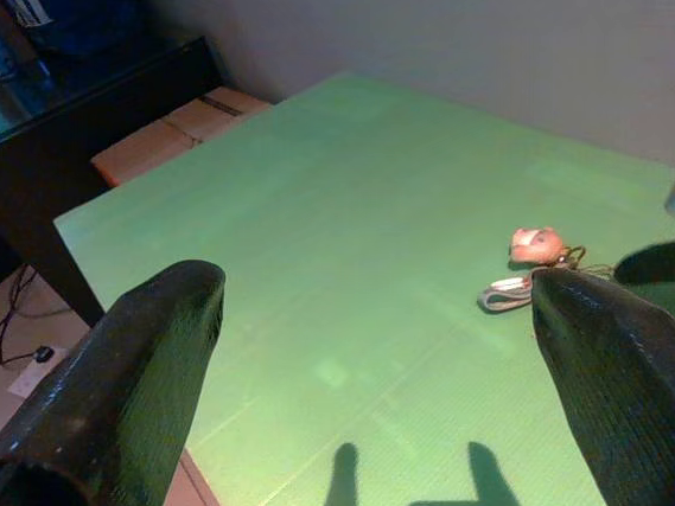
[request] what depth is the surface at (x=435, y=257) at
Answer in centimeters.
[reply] 40 centimeters
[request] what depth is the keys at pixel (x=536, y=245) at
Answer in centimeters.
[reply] 36 centimeters
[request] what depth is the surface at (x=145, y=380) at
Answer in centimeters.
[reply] 7 centimeters
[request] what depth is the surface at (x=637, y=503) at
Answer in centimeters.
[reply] 7 centimeters
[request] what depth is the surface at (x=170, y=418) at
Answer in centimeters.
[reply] 8 centimeters
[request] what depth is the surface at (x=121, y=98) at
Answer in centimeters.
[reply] 88 centimeters
